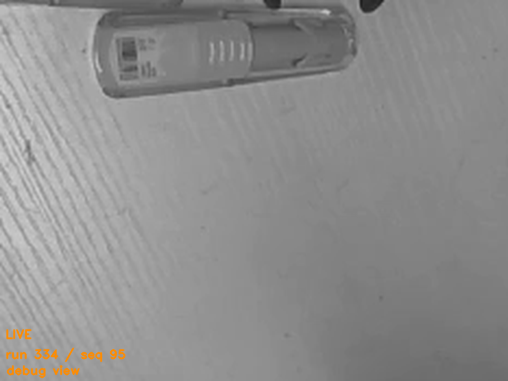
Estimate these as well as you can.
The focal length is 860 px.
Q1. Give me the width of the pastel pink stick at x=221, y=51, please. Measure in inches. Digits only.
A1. 1.0

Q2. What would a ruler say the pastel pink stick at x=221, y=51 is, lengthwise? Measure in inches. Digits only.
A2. 3.4

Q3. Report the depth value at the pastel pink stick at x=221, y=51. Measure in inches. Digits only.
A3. 10.6

